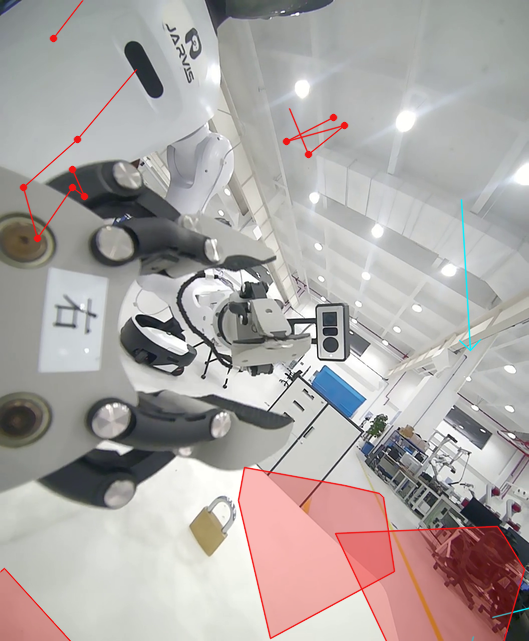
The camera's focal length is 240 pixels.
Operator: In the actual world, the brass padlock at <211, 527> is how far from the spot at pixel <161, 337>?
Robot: approx. 5.5 ft
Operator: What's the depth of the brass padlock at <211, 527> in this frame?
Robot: approx. 0.9 ft
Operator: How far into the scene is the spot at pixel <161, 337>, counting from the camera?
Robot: approx. 5.8 ft
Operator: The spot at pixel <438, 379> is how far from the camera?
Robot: approx. 15.5 ft
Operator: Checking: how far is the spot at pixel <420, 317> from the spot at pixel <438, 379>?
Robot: approx. 4.2 ft
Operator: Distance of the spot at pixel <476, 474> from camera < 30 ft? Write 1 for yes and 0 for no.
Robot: 1
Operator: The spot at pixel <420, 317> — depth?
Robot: approx. 16.3 ft
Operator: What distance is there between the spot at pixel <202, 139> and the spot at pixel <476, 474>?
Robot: approx. 23.7 ft
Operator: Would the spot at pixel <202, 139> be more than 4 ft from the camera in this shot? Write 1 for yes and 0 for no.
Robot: 0
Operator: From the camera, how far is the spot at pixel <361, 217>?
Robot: approx. 12.9 ft
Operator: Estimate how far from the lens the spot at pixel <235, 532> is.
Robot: approx. 1.1 ft
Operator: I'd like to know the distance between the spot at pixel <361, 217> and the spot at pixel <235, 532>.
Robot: approx. 14.5 ft
